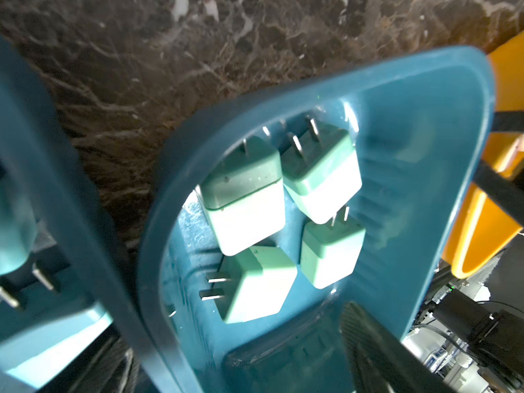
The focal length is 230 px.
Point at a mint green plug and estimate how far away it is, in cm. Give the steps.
Pixel: (254, 278)
Endpoints: (220, 315), (283, 252)
Size in the image = sqrt((283 - 220)**2 + (315 - 252)**2) = 89 px
Physical size ~ 5.6 cm
Distance from the camera = focal length * physical size / size in the image = 230 * 5.6 / 89 = 14.5 cm
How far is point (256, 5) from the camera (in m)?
0.10
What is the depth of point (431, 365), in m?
0.52
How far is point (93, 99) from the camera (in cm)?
9.1
